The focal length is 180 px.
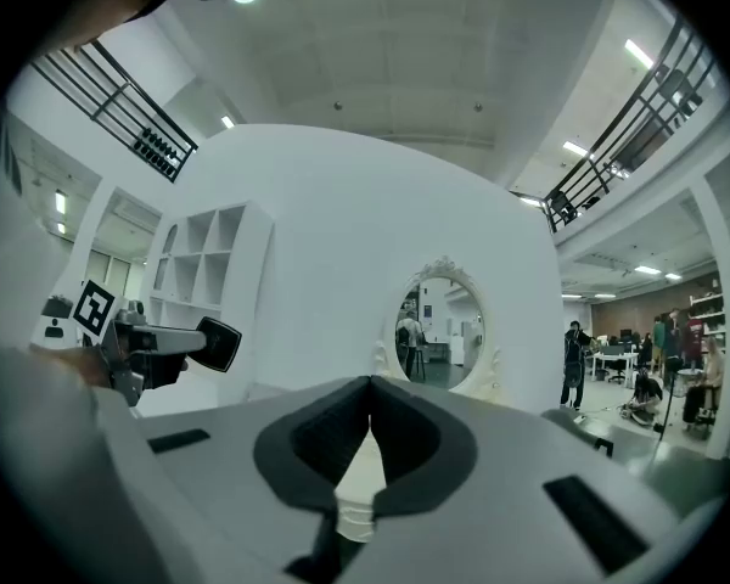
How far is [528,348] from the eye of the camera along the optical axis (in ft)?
2.533

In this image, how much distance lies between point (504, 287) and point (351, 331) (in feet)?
2.842

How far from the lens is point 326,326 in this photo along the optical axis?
0.965m

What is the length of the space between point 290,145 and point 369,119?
387.2 centimetres

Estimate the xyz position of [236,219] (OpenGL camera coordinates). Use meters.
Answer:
(-0.879, 0.490, -1.067)

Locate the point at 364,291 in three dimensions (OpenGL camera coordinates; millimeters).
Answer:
(-3, 3, -971)

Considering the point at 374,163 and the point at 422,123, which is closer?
the point at 374,163

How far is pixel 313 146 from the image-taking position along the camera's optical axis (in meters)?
1.281

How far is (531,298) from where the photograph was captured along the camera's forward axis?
2.698 ft

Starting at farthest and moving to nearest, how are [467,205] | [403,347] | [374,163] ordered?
[374,163] → [467,205] → [403,347]

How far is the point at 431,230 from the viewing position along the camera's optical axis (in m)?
0.985

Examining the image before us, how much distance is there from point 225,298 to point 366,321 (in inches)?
29.53

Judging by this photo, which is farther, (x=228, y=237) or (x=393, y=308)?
(x=228, y=237)

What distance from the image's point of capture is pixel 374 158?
1.159 m

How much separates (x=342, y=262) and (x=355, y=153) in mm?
893

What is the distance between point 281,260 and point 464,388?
1.237 metres

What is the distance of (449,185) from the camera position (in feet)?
3.391

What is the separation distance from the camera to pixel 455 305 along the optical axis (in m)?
0.891

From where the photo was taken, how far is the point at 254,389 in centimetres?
89.7

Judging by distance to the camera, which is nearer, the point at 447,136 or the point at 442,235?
the point at 442,235

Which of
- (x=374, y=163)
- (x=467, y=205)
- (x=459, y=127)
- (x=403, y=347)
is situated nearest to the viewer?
(x=403, y=347)

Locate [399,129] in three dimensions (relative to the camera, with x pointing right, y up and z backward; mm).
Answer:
(857, 4133, -3713)

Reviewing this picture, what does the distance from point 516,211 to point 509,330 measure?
2.562 feet
